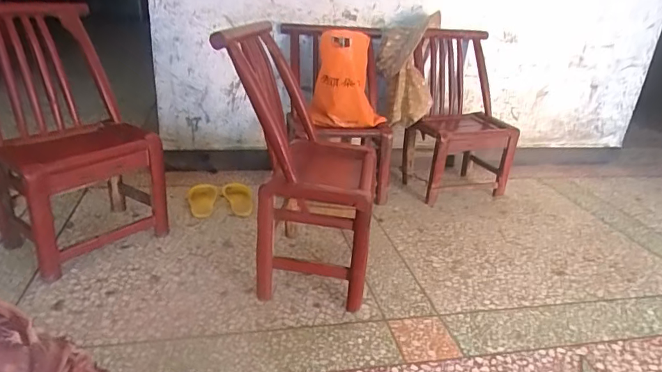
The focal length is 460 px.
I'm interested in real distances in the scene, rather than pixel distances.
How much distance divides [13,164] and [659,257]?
6.334ft

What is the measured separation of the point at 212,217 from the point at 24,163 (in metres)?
0.642

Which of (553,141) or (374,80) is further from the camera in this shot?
(553,141)

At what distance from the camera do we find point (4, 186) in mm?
1221

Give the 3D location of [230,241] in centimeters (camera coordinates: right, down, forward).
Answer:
(-31.9, 17.7, 145.0)

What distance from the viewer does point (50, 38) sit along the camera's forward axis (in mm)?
1316

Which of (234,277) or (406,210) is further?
(406,210)

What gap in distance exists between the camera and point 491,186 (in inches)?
74.29

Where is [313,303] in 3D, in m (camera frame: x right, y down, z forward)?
(-0.046, 0.308, 1.197)

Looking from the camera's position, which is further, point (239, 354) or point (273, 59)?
point (273, 59)

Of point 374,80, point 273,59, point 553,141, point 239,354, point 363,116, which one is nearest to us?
point 239,354

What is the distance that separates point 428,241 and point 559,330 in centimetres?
48.2

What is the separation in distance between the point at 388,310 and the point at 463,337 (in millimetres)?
195

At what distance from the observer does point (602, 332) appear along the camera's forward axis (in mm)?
1170

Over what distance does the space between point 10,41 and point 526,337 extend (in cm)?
157.5

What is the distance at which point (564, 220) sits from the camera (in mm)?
1776

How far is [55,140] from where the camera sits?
1.287 meters

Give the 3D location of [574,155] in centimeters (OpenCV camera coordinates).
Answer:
(122.4, -15.6, 230.6)

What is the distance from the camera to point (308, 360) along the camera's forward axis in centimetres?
101.9

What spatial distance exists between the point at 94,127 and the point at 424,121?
1.170 meters

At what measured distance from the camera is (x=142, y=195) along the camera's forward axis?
1.439 m

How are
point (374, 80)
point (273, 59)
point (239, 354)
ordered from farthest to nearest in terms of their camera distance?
point (374, 80)
point (273, 59)
point (239, 354)

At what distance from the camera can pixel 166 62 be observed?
174.1 centimetres
